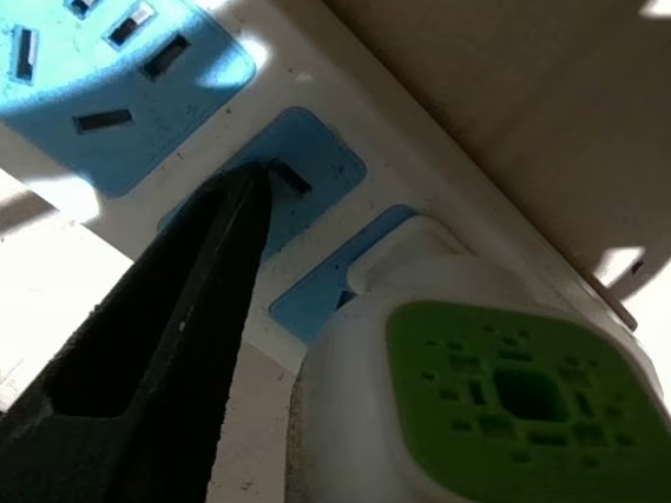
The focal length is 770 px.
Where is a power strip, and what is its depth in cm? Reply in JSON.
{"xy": [79, 6], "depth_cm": 10.8}
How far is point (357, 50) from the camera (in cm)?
13.2
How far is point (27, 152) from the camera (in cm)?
11.9
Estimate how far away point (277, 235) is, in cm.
13.3
